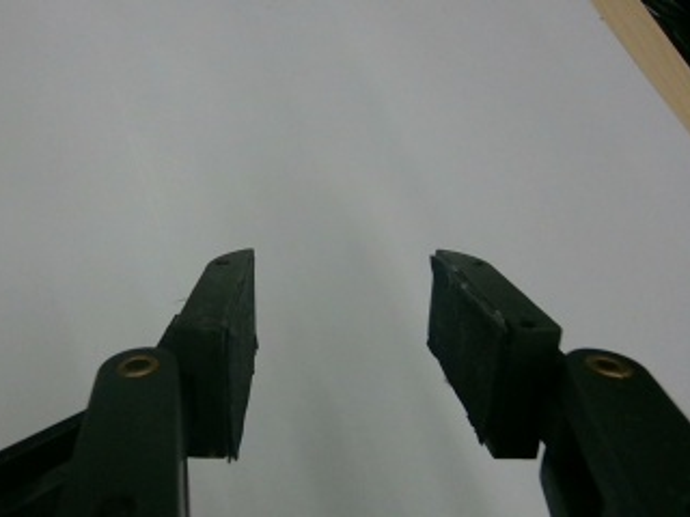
### what is the distance from camera to pixel (486,192) minus the distance to the white table at (175,130)
A. 2.7 in
B. 1.9 in
B. 1.9 in

### Given 5.8 in, is pixel (533,156) nearer the camera than that?
A. No
B. Yes
A. No

### How much distance separates the camera from pixel (688,225)?
A. 2.7 in
B. 12.9 in
C. 5.9 in
B. 12.9 in

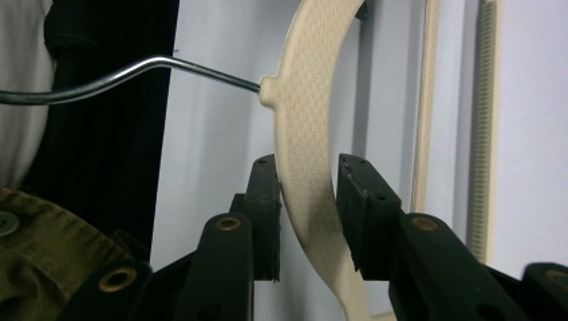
### what is the distance from camera to pixel (240,62) minus the distance to pixel (308,79)
A. 2.6 in
B. 1.5 in
A. 2.6 in

### Given 7 in, is pixel (252,24) nearer the camera than that?
A. No
B. Yes
B. Yes

### How much distance separates the camera from pixel (172,102)?
A. 3.4 in
B. 13.8 in
C. 8.6 in
D. 5.4 in
D. 5.4 in

